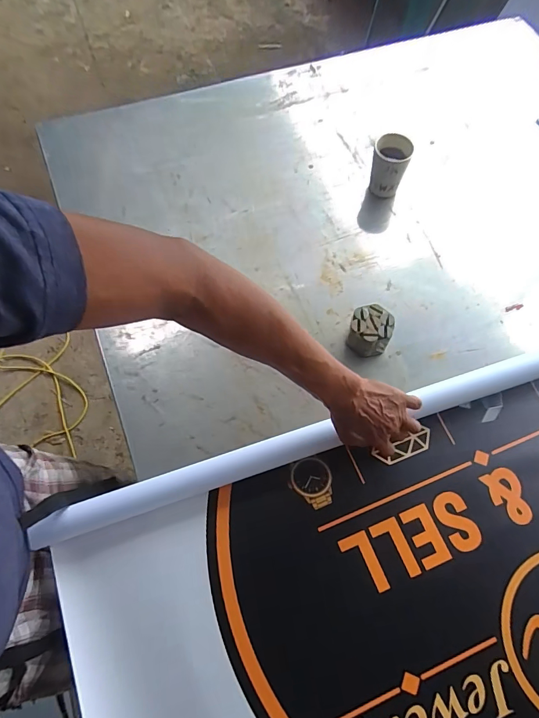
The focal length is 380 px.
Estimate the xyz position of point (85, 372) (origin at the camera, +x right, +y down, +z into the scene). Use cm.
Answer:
(-70.3, 7.3, 153.0)

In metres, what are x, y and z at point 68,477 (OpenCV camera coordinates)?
(-0.337, 0.209, 0.645)

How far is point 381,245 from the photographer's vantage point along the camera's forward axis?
76.9 cm

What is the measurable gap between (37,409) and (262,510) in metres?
1.218

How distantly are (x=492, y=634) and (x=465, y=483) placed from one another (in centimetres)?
20.6

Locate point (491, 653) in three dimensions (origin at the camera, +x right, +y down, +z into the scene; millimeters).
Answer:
(299, 399, 436)

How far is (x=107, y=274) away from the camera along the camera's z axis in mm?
287

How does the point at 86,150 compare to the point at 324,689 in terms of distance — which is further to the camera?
the point at 86,150

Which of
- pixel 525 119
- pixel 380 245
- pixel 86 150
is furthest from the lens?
pixel 525 119

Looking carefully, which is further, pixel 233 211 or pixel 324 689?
pixel 233 211

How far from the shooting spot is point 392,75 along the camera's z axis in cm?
96.6

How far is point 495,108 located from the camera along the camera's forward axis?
38.05 inches

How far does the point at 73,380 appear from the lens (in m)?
1.510

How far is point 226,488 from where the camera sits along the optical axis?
0.544 meters

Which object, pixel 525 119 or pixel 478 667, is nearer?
pixel 478 667

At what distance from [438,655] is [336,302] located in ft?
1.884

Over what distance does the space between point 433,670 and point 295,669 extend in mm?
184

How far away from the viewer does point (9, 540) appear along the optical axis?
411 mm

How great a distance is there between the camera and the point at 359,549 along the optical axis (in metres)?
0.508

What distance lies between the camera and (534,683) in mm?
416

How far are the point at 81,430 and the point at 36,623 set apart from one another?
981mm

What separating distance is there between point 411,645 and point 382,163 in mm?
820

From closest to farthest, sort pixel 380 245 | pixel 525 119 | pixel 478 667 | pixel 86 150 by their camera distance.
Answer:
pixel 478 667
pixel 380 245
pixel 86 150
pixel 525 119
